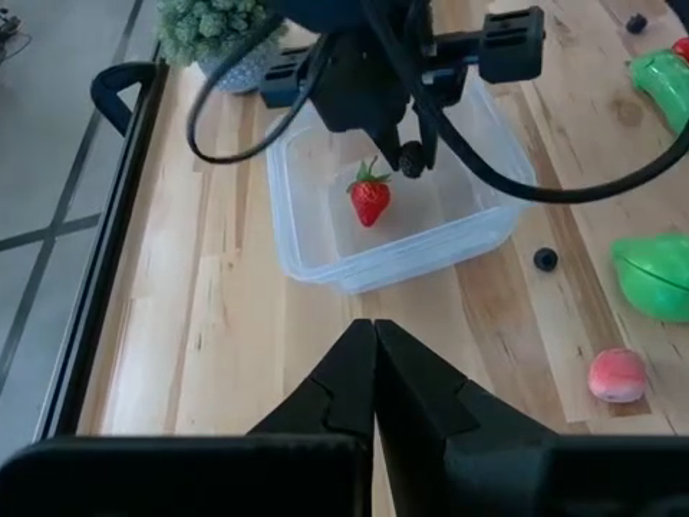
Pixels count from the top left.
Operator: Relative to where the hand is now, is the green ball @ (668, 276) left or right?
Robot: right
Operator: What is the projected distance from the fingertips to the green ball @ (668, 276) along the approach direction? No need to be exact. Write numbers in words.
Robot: thirteen centimetres
